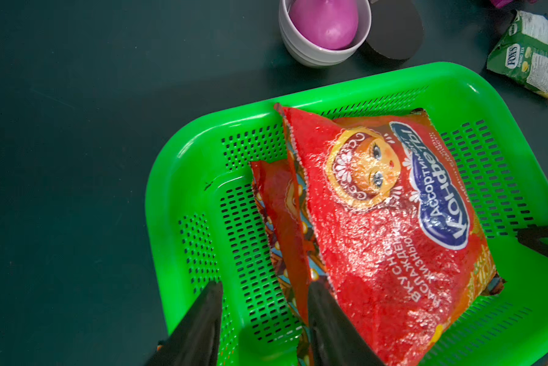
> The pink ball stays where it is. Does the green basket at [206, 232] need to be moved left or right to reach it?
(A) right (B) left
(A)
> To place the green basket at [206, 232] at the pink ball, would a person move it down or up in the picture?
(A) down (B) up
(B)
